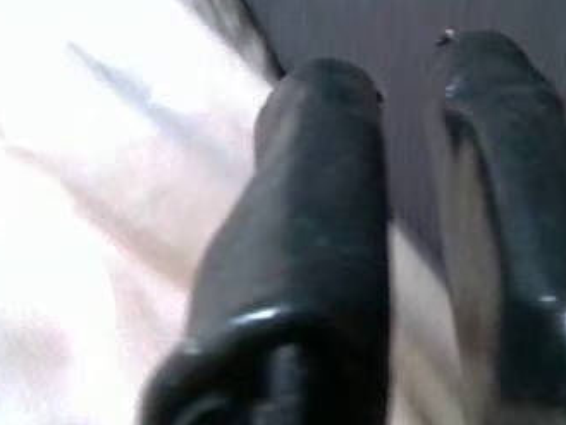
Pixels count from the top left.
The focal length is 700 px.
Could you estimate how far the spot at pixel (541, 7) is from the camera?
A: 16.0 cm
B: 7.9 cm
A: 16.0 cm
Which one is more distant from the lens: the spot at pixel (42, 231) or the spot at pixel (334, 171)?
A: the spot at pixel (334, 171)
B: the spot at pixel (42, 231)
B: the spot at pixel (42, 231)
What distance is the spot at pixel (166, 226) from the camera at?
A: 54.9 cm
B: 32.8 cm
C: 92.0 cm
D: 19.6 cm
D: 19.6 cm
